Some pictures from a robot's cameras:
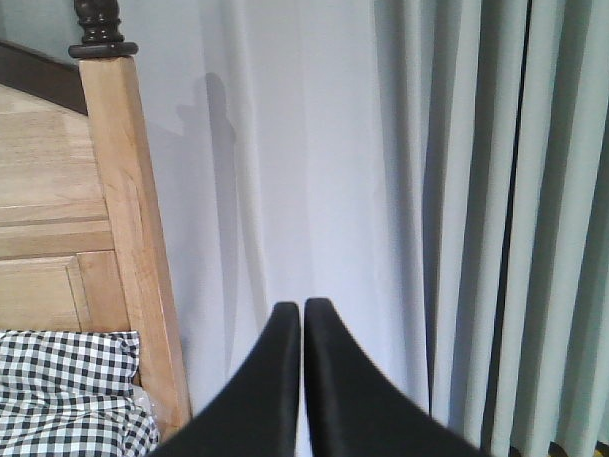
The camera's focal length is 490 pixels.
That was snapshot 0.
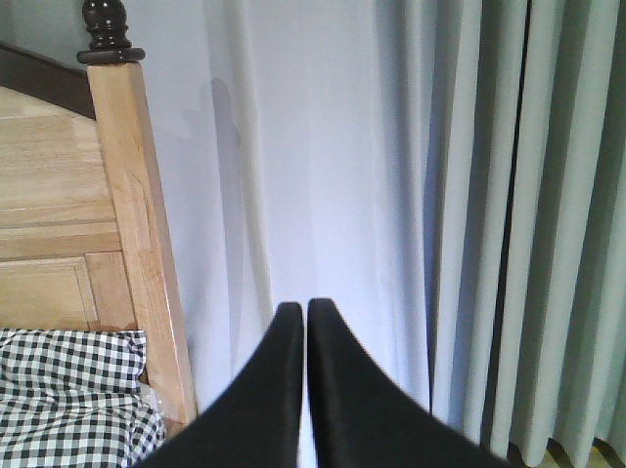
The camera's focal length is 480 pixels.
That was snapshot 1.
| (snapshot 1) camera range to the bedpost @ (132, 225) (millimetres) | 771 |
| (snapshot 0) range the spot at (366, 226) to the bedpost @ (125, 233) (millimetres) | 411 |
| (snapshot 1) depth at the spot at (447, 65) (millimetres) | 915 |
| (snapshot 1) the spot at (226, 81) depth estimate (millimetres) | 839 |
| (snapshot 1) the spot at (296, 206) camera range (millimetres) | 875 |
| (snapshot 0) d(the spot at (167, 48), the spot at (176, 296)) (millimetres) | 443 |
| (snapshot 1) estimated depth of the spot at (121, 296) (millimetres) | 825 |
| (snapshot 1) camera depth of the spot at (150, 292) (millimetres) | 809 |
